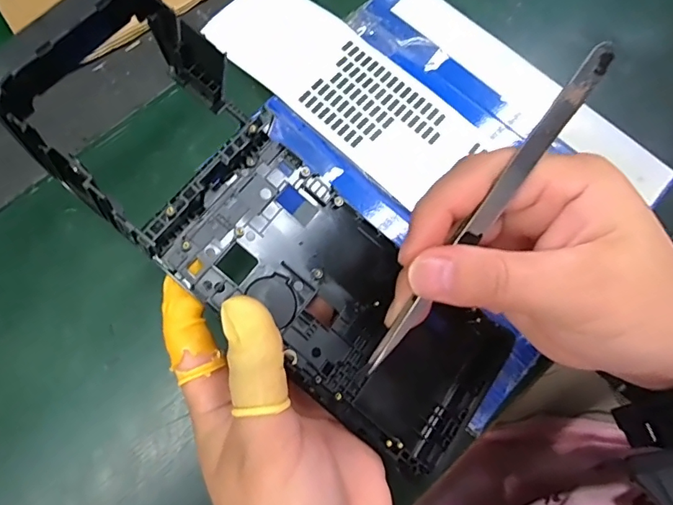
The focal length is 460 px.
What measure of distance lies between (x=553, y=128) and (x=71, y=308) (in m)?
0.236

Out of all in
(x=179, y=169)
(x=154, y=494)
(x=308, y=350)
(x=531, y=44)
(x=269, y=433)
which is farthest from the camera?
(x=531, y=44)

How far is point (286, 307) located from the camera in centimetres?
18.9

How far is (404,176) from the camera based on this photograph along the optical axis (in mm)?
267

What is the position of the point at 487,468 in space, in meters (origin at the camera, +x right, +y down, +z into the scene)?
(0.098, 0.144, 0.334)

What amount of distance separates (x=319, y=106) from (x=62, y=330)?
0.626 feet

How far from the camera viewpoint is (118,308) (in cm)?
24.1

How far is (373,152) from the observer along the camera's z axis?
0.268 meters

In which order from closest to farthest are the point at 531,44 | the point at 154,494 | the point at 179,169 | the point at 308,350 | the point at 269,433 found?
1. the point at 269,433
2. the point at 308,350
3. the point at 154,494
4. the point at 179,169
5. the point at 531,44

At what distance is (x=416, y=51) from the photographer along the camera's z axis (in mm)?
290

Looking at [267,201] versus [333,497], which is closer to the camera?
[333,497]

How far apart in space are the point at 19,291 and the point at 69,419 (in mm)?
74

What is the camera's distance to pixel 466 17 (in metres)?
0.304

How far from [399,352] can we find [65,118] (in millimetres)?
227

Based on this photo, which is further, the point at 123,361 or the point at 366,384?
the point at 123,361

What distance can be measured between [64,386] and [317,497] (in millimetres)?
157

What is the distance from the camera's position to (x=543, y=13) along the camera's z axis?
323 mm

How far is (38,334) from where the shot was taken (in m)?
0.230

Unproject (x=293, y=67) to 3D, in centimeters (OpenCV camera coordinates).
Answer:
(-2.7, -11.2, 27.5)

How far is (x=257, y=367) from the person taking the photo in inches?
6.05

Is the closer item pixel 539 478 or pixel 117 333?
pixel 117 333

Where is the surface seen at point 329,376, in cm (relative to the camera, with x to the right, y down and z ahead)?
(-0.4, 4.9, 18.7)

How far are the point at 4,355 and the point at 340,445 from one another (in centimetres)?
18.4
